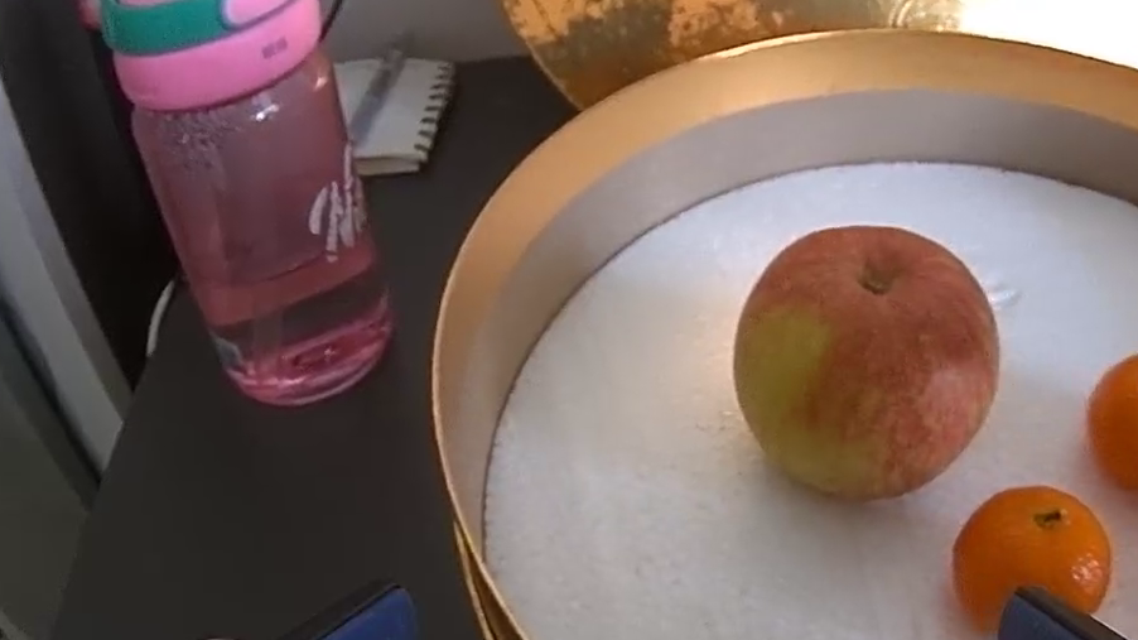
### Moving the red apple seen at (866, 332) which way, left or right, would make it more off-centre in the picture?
Right

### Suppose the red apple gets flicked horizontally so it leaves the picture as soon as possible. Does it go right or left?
Right

